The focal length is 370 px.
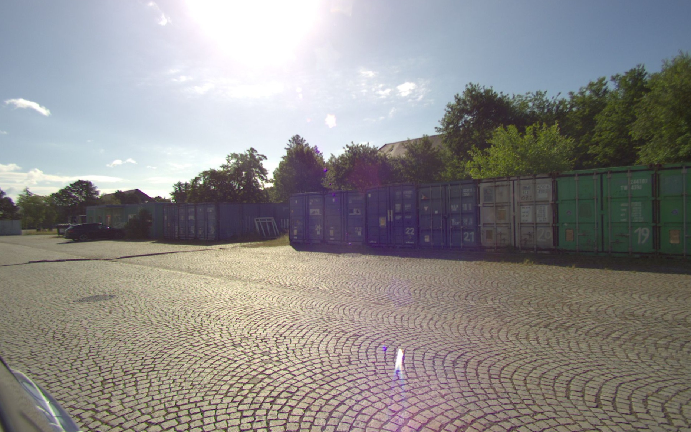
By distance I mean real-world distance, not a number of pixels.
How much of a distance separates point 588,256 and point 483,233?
329cm

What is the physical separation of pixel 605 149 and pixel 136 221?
43.7 meters

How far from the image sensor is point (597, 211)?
11133 mm

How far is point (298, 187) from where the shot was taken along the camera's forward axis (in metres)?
54.2

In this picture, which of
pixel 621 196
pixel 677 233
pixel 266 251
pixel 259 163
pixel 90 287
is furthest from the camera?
pixel 259 163

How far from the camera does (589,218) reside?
11.3 meters

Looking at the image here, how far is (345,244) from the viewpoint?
56.4ft

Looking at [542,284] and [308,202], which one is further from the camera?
[308,202]

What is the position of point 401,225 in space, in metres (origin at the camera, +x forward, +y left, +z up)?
(15.35, -2.30, -0.37)

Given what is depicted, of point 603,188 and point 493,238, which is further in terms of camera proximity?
point 493,238

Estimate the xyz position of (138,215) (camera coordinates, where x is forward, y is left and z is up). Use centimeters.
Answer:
(3104, 1759, 6)

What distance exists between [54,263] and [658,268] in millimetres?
19164

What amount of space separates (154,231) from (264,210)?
34.6ft

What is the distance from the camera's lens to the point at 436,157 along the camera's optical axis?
38373mm

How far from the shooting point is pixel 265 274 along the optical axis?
9844mm

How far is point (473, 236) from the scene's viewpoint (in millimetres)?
13483

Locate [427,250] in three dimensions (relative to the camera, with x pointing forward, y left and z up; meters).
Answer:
(14.04, -3.09, -1.27)

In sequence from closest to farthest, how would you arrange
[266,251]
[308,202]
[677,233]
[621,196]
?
[677,233], [621,196], [266,251], [308,202]

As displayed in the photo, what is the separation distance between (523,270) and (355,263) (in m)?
4.58

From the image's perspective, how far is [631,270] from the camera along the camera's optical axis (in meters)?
8.51

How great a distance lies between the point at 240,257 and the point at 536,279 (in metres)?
10.3

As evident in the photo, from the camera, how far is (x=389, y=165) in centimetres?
3924

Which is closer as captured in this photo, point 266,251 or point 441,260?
point 441,260
